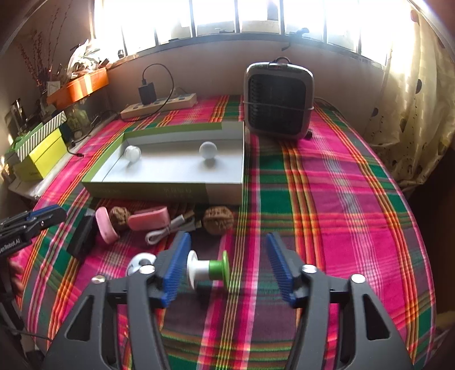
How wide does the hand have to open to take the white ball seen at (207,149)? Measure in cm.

approx. 2.6 centimeters

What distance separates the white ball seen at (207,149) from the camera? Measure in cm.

approx. 24.6 centimeters

